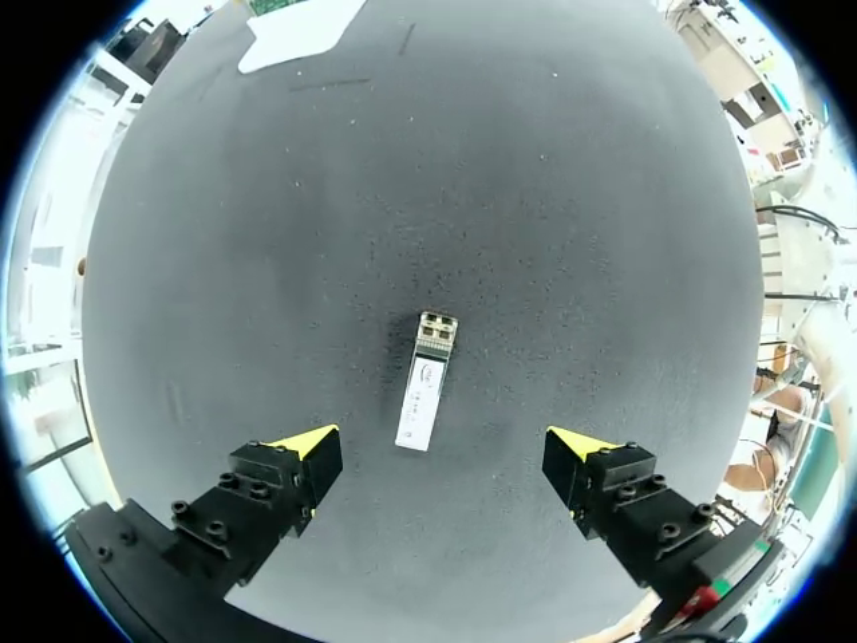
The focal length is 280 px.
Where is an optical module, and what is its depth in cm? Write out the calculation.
Position in the image: (425, 381)
Edge pixels: (407, 377), (442, 385)
Size in pixels = sqrt((442 - 407)**2 + (385 - 377)**2) = 36 px
Real size ~ 1.4 cm
Depth = focal length * real size / size in pixels = 280 * 1.4 / 36 = 10.9 cm
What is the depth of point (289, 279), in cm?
10.8
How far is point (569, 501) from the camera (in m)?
0.077
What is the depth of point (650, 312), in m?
0.115
